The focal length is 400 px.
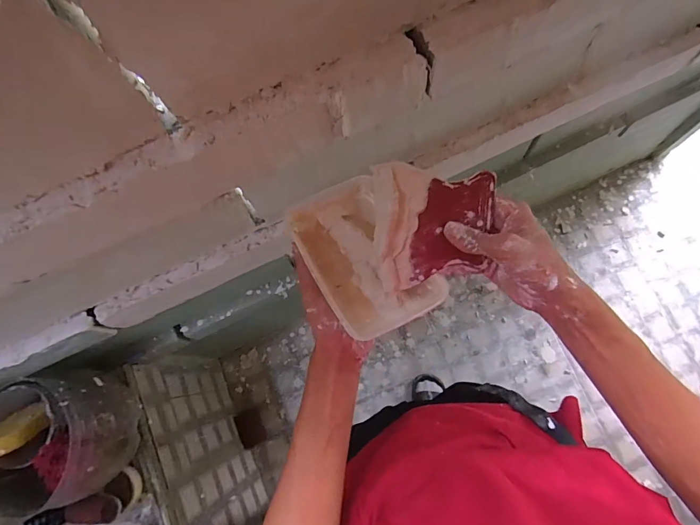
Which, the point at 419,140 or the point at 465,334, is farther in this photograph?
the point at 465,334

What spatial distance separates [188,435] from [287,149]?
0.872 metres

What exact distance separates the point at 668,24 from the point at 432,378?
42.79 inches

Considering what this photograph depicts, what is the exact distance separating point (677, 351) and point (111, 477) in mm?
1661

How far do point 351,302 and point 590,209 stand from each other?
135.7cm

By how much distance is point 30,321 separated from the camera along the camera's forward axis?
666 mm

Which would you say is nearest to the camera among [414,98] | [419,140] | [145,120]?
[145,120]

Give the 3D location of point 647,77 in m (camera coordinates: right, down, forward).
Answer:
(0.574, -0.356, 0.741)

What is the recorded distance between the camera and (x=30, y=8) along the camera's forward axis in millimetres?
277

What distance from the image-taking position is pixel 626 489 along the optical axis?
318 mm

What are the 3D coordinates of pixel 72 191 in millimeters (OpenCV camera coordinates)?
(-290, -74, 426)

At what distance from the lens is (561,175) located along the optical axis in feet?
4.485

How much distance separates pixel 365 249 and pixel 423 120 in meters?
0.309

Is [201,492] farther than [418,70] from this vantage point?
Yes

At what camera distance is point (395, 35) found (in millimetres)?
436

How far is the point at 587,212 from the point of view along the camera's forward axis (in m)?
1.423

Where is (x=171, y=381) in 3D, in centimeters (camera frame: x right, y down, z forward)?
(-47.1, 31.5, 107.1)

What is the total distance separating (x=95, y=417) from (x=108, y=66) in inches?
25.34

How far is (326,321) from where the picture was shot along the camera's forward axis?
1.323ft

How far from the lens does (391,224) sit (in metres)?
0.358

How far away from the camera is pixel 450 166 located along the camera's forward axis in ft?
2.304

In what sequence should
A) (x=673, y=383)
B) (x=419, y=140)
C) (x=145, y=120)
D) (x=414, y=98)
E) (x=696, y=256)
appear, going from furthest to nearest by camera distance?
(x=696, y=256), (x=419, y=140), (x=414, y=98), (x=145, y=120), (x=673, y=383)

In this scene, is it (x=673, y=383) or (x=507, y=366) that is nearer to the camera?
(x=673, y=383)
